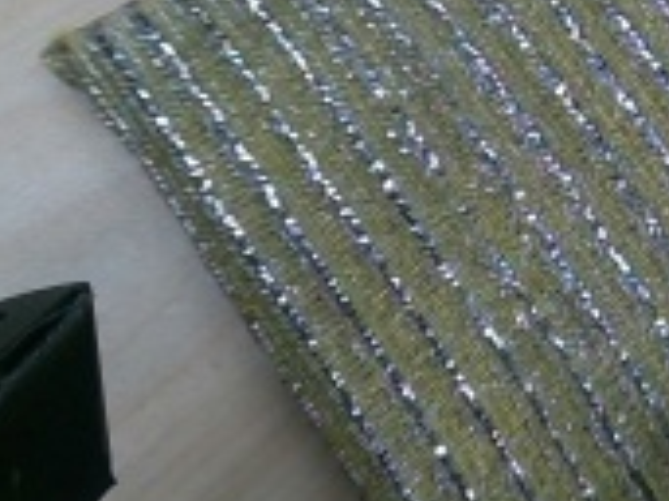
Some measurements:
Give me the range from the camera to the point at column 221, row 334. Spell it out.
five inches
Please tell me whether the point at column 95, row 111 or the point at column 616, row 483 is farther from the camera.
the point at column 95, row 111
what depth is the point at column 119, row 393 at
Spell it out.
five inches
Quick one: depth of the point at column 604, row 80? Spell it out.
five inches
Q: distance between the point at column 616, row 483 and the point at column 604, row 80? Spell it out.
two inches
